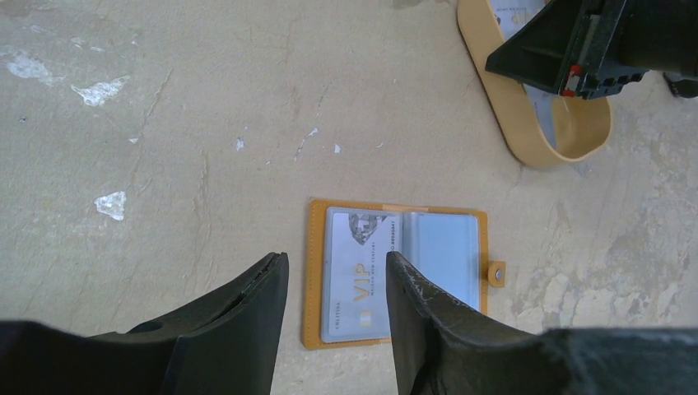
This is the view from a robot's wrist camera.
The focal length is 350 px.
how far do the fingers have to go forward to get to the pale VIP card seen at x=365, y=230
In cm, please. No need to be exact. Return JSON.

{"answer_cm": 8}

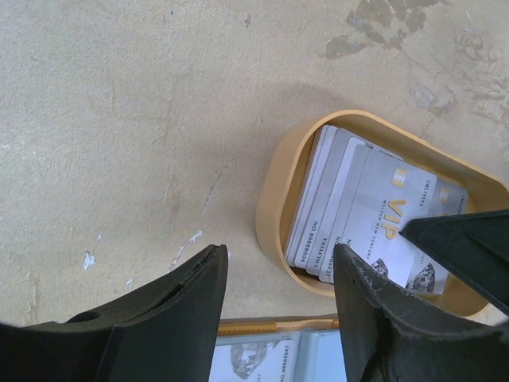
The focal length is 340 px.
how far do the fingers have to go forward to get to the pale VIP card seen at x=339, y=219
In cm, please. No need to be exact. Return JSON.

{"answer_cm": 5}

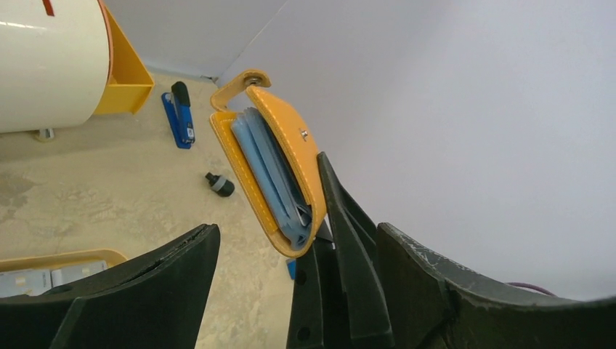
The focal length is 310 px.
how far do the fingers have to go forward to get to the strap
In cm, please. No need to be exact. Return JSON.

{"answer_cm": 7}

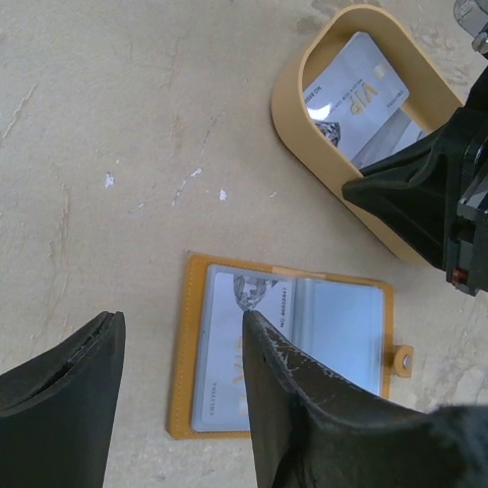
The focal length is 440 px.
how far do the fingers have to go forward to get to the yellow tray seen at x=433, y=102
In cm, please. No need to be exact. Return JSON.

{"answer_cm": 20}

